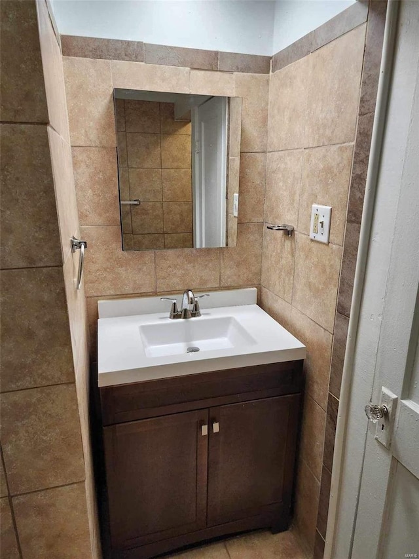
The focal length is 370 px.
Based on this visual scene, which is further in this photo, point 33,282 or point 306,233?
point 306,233

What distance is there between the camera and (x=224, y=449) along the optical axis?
139cm

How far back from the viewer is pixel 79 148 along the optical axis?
141 centimetres

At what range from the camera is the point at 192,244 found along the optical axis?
63.1 inches

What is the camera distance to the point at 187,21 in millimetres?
1401

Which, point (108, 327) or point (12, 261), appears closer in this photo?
point (12, 261)

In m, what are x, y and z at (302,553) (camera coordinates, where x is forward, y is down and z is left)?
(1.48, 1.11, -0.38)

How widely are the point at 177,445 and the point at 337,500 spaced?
568 millimetres

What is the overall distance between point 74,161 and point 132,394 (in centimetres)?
90

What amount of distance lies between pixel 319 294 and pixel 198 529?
1039mm

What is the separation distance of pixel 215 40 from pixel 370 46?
70 centimetres

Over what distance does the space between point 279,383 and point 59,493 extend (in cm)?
80

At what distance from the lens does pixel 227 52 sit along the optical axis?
147cm

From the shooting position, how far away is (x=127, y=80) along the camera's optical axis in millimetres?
1396

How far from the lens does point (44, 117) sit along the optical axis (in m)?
0.76

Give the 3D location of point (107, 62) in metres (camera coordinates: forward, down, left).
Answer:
(1.36, -0.80, 0.38)

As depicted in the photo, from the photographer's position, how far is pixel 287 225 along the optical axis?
4.82ft

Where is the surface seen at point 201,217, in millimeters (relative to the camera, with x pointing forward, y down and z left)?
(1596, -268, 33)

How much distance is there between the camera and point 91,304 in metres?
1.56

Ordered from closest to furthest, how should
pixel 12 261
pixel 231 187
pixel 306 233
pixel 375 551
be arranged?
1. pixel 12 261
2. pixel 375 551
3. pixel 306 233
4. pixel 231 187

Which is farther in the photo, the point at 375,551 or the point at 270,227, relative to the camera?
the point at 270,227

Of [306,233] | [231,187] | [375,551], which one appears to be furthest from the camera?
[231,187]

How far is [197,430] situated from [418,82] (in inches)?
48.0
